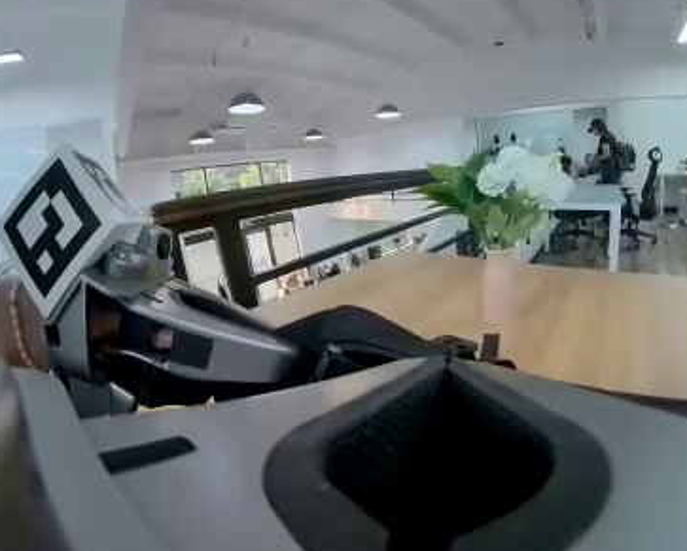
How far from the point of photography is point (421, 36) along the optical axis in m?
3.978

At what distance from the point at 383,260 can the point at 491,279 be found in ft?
1.576

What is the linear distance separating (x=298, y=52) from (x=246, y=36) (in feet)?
3.464

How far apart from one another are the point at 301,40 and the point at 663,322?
559.2cm

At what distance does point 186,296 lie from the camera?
0.679 ft

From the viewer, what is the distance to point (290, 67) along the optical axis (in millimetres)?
4868

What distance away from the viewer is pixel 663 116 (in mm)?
2224

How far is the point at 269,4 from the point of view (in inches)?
123.19

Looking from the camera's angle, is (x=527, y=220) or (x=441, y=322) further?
(x=441, y=322)

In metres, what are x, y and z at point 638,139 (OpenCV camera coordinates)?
(4.844, -2.210, 2.727)

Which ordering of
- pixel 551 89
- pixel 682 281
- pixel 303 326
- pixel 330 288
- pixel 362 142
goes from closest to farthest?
pixel 303 326
pixel 682 281
pixel 330 288
pixel 551 89
pixel 362 142

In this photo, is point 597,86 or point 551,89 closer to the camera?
point 597,86

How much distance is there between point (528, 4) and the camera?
8.078 feet

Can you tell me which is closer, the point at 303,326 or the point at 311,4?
the point at 303,326

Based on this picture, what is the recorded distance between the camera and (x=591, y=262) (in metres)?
2.022

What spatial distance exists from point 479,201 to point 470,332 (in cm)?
21.0

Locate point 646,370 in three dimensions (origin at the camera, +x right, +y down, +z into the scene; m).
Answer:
(0.346, 0.140, 0.219)

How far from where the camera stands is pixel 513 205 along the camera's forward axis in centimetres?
33.7

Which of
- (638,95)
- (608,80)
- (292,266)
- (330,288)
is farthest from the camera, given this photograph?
(608,80)

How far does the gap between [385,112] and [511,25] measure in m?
3.093

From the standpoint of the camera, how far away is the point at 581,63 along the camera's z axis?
9.823 ft

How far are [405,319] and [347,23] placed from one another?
16.971 ft

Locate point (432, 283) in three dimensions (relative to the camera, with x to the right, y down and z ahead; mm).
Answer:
(201, 21, 644)
